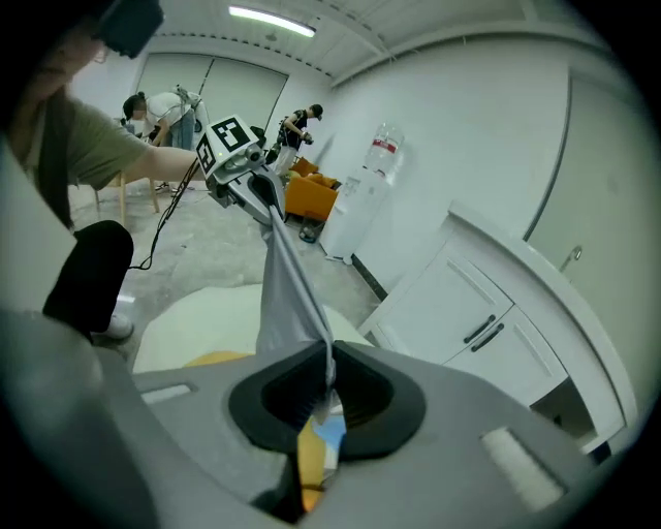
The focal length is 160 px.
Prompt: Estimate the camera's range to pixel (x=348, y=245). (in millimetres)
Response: Around 1478mm.

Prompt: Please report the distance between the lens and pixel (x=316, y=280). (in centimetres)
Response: Around 113.6cm.

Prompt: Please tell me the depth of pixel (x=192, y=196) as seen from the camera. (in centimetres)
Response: Around 134.9cm.

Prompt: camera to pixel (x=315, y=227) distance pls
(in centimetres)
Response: Around 174.7cm.

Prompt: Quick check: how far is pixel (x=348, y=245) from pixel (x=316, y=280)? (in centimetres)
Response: Around 53.4cm.

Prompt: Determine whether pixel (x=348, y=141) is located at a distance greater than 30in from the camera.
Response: Yes.

